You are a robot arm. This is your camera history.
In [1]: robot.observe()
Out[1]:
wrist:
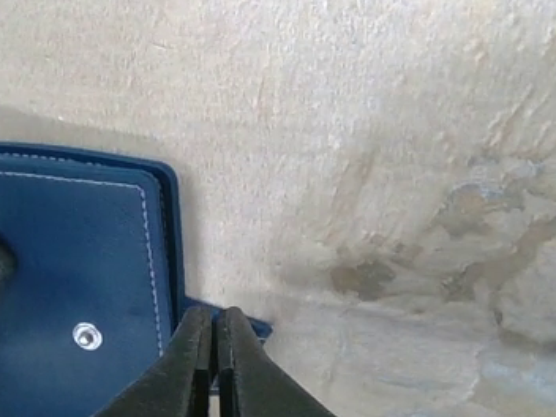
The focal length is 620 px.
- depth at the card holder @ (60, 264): 169 mm.
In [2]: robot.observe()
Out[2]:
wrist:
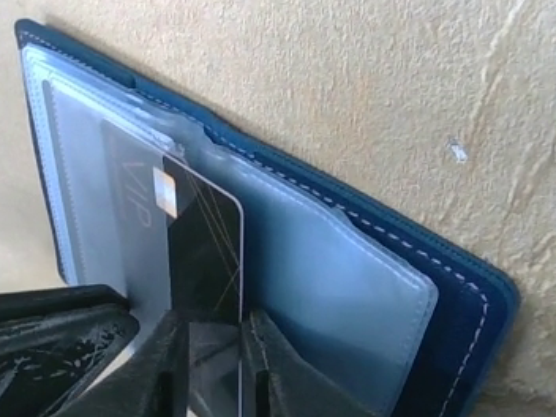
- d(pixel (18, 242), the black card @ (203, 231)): 180 mm.
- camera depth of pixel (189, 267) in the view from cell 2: 151 mm.
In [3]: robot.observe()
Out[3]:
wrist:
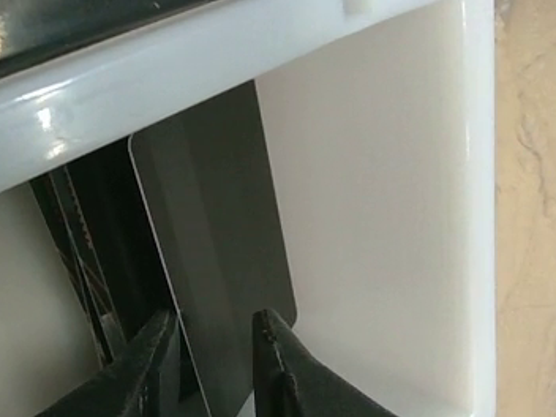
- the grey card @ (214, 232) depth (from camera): 151 mm.
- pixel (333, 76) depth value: 137 mm.
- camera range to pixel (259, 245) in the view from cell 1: 161 mm.
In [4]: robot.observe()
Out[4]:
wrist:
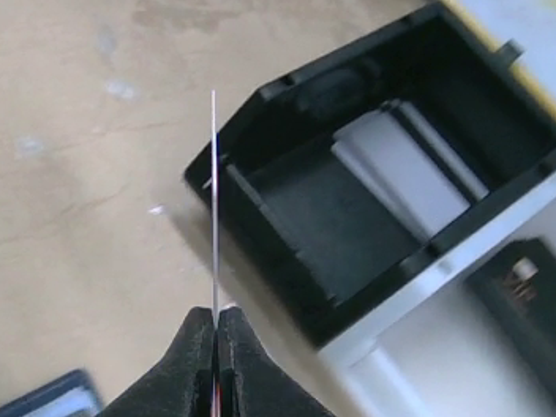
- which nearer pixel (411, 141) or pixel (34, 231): Pixel (34, 231).
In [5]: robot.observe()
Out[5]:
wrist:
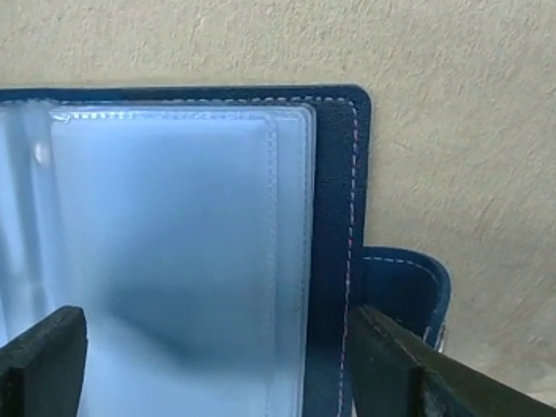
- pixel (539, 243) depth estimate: 162 mm.
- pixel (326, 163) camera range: 152 mm.
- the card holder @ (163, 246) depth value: 155 mm.
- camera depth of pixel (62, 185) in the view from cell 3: 130 mm.
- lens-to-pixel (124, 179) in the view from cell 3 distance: 136 mm.
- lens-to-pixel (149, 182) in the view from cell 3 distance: 132 mm.
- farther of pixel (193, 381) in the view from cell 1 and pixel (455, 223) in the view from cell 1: Pixel (455, 223) in the view from cell 1.
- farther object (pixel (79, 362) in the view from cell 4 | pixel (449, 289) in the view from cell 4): Pixel (449, 289) in the view from cell 4.
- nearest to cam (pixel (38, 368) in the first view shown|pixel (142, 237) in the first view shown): Pixel (142, 237) in the first view shown.
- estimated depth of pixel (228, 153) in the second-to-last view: 332 mm.
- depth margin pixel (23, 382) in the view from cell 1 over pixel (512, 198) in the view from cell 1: 61 mm.
